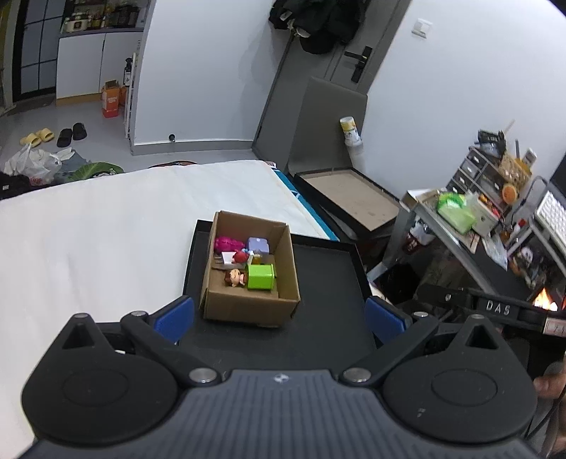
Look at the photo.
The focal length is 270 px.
If something struck the orange box at pixel column 110, row 91 on its right as seen in the photo, would the orange box at pixel column 110, row 91 move toward the edge or the middle of the frame?
(A) the edge
(B) the middle
A
Suppose a robot drags the orange box at pixel column 110, row 91 a little to the right. Relative to the image, is that toward the centre or away from the centre?
(A) away from the centre
(B) toward the centre
B
